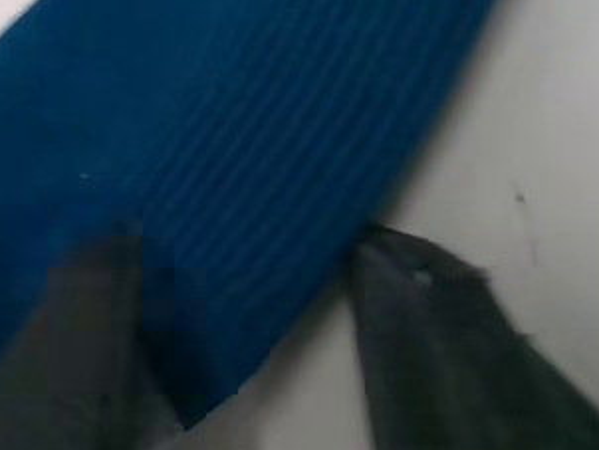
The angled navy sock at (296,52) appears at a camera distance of 10 centimeters.
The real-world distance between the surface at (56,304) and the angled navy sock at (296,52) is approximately 5 centimeters.
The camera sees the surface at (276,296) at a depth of 9 centimeters.
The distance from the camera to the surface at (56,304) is 7 centimeters.
